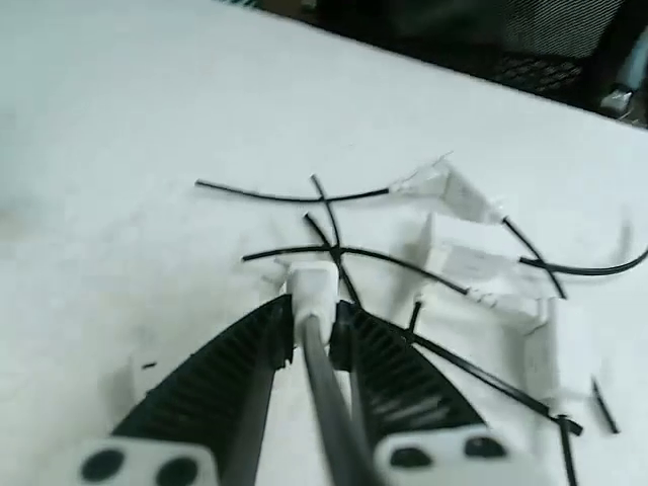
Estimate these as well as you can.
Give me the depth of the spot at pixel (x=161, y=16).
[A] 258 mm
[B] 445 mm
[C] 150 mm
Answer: [B]
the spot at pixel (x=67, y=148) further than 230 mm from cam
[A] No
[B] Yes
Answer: [B]
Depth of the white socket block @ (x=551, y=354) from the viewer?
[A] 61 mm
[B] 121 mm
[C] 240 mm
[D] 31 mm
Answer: [C]
